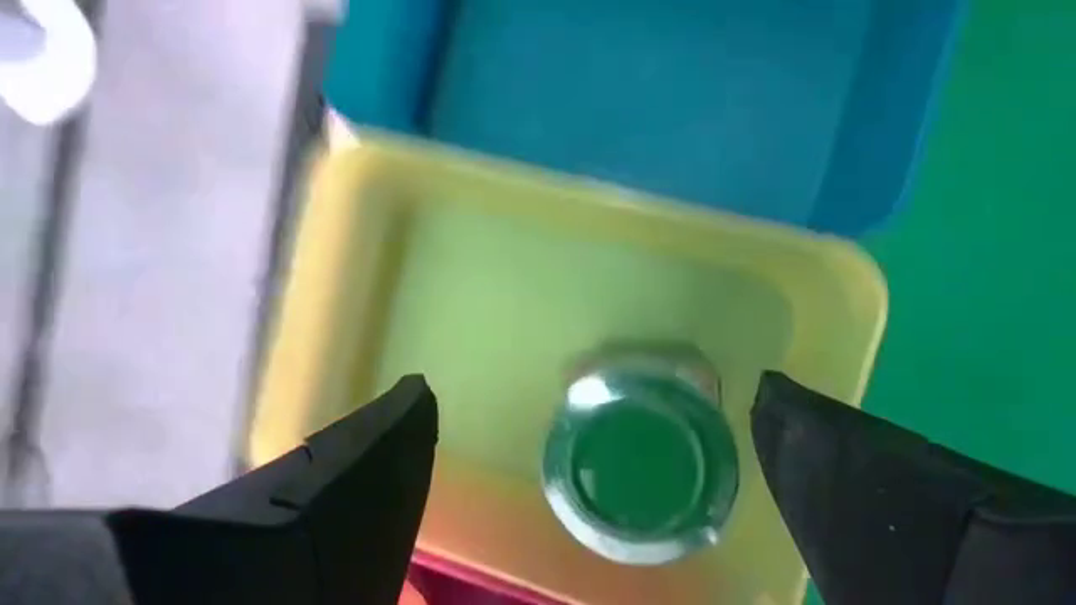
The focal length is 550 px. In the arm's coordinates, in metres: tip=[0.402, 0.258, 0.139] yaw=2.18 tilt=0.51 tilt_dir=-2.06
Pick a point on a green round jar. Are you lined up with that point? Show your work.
Green round jar: pixel (639, 471)
Where the gripper would land: (601, 398)
Gap right in the picture ≈ 0.008 m
Gap up in the picture ≈ -0.015 m
Picture right, in the arm's axes = (cos(yaw), sin(yaw)) = (cos(2.18), sin(2.18)) = (-0.572, 0.820)
Picture up, in the arm's axes = (-sin(yaw), cos(yaw)) = (-0.820, -0.572)
Move = gap right × picture right + gap up × picture up = 0.008 × (-0.572, 0.820) + (-0.015) × (-0.820, -0.572) = (0.008, 0.015) m
Goal = tip + move = (0.402, 0.258) + (0.008, 0.015) = (0.410, 0.273) m
Distance to move = √(0.008² + 0.015²) = 0.017 m
Lined up (within 0.02 m)? 0.017 < 0.02, so yes
